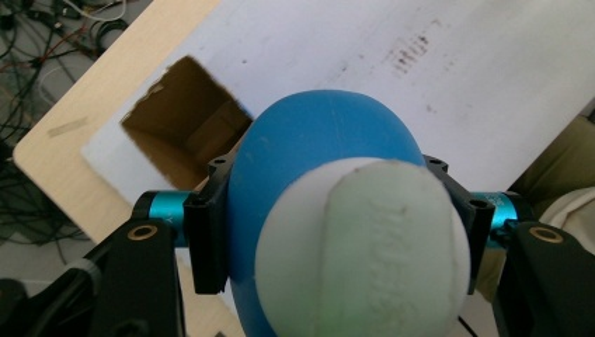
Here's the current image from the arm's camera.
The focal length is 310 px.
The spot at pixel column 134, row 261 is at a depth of 2.5 inches.
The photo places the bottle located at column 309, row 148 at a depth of 3.2 inches.
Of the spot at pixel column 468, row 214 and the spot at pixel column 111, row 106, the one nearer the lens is the spot at pixel column 468, row 214.
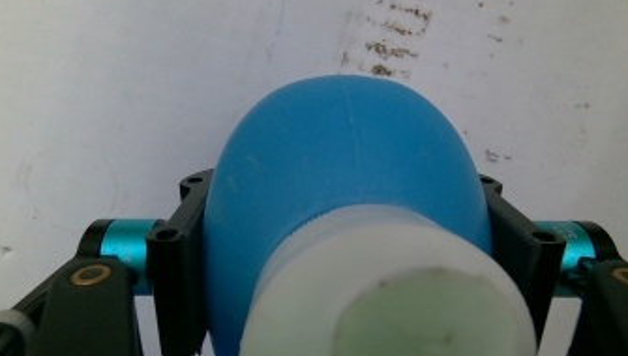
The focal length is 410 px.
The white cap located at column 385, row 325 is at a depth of 2.1 inches.
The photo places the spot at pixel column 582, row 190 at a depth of 9.5 inches.
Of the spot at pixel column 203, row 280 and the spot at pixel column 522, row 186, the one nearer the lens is the spot at pixel column 203, row 280.
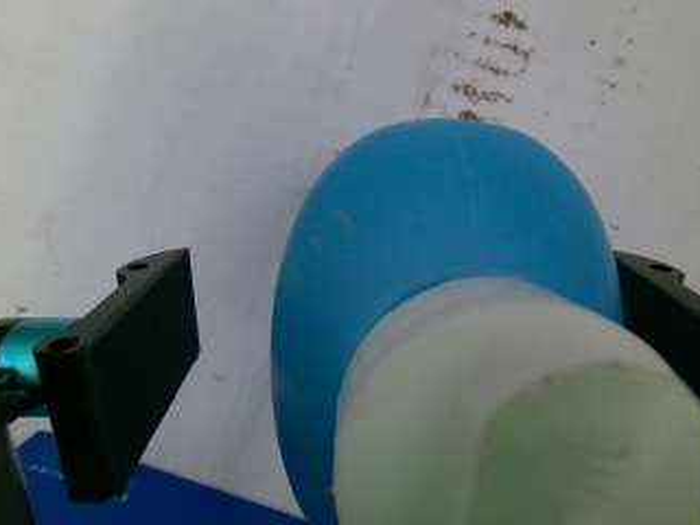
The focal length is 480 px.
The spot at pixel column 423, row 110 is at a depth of 8.5 inches.
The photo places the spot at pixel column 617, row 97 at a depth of 8.5 inches.
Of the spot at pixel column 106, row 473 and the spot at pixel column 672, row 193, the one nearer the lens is the spot at pixel column 106, row 473.
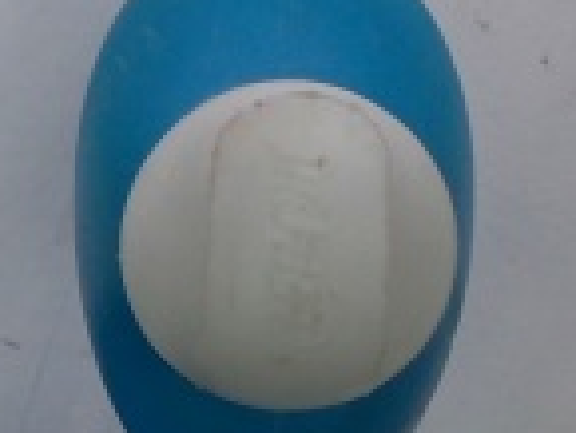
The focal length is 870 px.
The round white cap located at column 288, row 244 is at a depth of 2.9 inches.
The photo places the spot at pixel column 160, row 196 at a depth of 3.1 inches.
